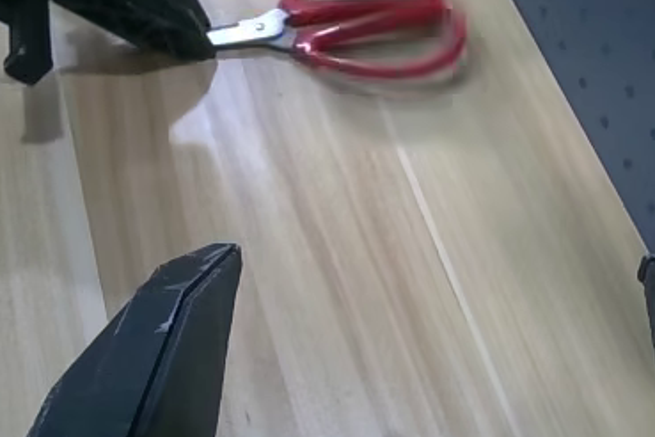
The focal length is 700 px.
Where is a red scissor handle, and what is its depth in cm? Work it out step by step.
Location: (350, 22)
Edge pixels: (290, 16), (462, 16)
Span in the image = 462 - 290 = 172 px
Actual span ≈ 9.2 cm
Distance from the camera = focal length · actual span / span in the image = 700 · 9.2 / 172 = 37.4 cm
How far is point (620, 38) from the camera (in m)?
0.316
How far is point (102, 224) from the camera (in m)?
0.278
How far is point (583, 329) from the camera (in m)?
0.298
